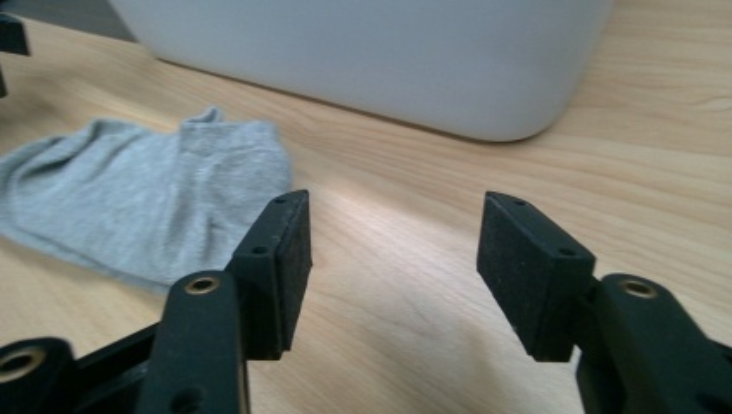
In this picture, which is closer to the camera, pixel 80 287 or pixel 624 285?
pixel 624 285

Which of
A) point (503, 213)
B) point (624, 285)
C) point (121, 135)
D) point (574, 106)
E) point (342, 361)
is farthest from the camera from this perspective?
point (121, 135)

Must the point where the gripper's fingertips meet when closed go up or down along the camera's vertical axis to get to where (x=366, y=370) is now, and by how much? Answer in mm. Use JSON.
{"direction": "down", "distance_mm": 45}

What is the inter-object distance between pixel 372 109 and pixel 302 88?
0.145 feet

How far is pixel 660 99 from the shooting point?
0.17 metres

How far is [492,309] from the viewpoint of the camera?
0.12 metres

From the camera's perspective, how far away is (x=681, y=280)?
11.9 cm

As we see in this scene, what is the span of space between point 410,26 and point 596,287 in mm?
110

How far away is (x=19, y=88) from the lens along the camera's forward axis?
0.930ft

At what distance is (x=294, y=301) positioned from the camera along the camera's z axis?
0.08 metres

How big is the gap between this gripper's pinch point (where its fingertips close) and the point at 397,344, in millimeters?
39

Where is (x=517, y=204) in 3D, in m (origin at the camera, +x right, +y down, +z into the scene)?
(0.037, -0.001, 0.092)

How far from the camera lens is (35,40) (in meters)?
0.34

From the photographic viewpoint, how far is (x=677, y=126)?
0.16m

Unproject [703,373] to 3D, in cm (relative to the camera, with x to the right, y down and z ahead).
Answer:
(4.5, 2.2, 4.9)

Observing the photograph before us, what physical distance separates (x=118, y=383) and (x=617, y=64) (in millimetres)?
237

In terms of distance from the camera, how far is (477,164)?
0.535ft

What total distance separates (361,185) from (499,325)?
0.263ft

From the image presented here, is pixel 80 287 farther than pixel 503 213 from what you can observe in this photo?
Yes

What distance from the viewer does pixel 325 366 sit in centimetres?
12.1

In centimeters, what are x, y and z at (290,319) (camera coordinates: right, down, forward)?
(-1.6, 2.4, 7.9)

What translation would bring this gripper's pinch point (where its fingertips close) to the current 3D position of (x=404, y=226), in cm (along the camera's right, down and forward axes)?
(0.7, 0.1, 3.7)

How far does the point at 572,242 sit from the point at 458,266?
6.3 cm

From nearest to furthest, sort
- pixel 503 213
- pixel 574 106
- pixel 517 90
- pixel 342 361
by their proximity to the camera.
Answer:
pixel 503 213, pixel 342 361, pixel 517 90, pixel 574 106

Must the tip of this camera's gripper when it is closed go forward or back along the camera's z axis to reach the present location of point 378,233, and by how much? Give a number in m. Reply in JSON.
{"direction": "forward", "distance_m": 0.037}

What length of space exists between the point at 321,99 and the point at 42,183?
0.15 metres

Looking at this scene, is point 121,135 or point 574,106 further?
point 121,135
